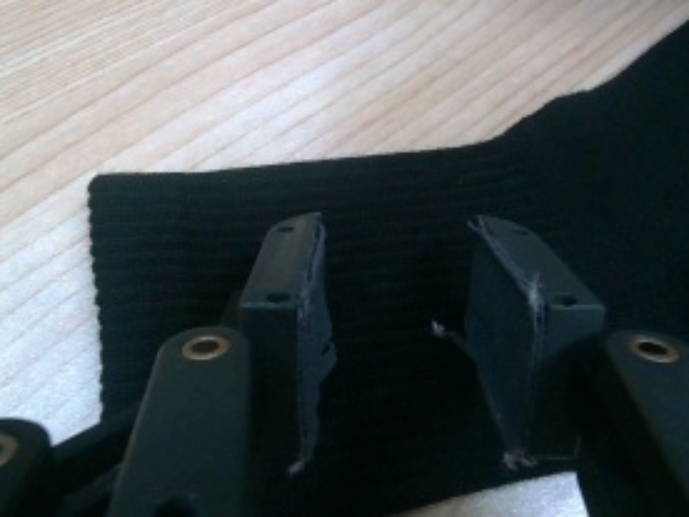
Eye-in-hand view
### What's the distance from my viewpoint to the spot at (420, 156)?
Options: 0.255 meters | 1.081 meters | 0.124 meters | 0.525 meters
0.124 meters

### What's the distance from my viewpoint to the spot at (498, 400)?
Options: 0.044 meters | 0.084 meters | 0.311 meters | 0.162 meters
0.084 meters

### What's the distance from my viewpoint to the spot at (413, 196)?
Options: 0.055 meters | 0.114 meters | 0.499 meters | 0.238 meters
0.114 meters

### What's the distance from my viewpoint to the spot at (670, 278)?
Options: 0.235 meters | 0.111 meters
0.111 meters

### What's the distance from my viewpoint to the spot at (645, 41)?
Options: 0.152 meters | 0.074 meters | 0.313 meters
0.152 meters

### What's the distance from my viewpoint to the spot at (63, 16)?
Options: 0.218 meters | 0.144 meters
0.144 meters

